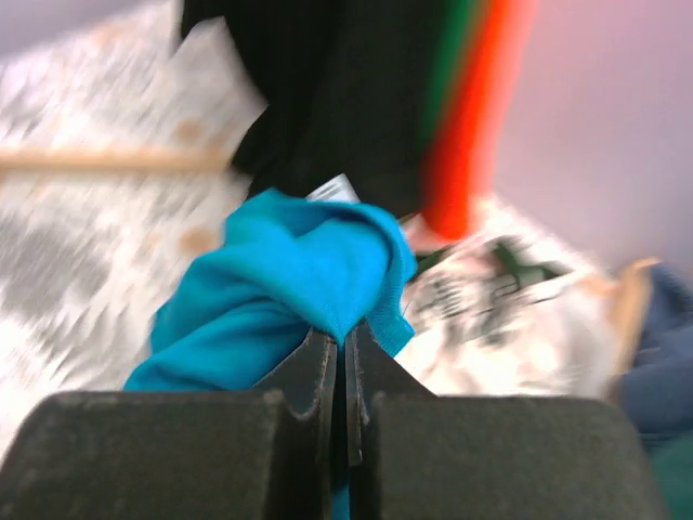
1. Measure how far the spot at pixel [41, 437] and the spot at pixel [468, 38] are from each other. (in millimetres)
Somewhere around 228 millimetres.
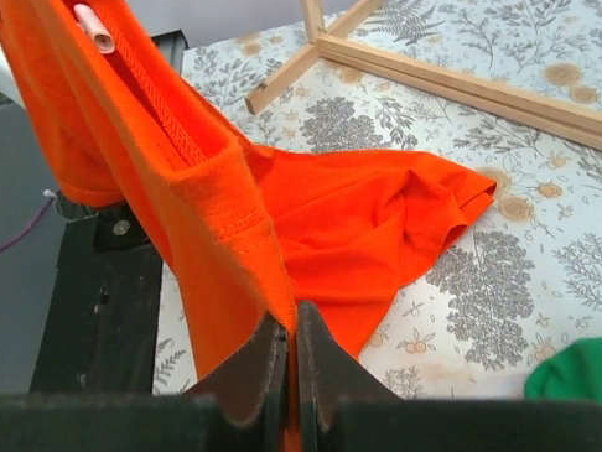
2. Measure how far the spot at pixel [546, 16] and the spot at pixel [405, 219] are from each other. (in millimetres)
Somewhere around 380 millimetres.
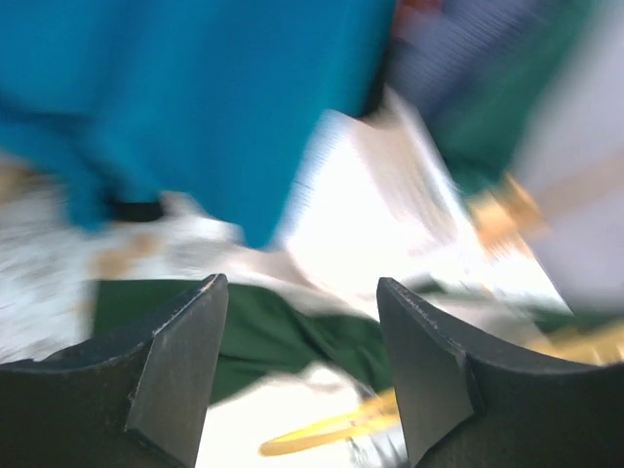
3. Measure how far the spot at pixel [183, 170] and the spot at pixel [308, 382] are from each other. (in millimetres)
Somewhere around 299 millimetres.
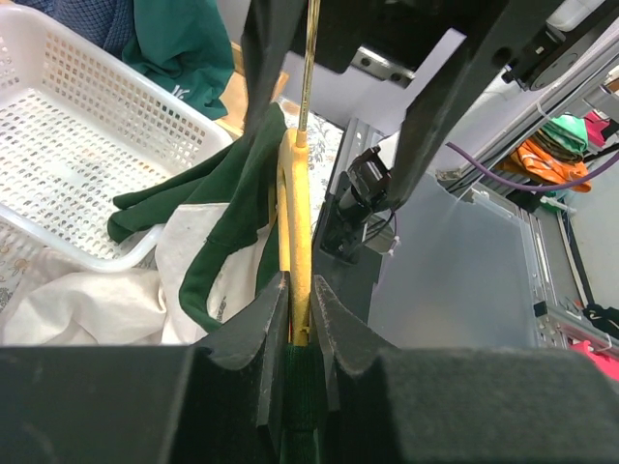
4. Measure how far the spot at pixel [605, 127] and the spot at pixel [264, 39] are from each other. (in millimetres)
Somewhere around 1473 millimetres.
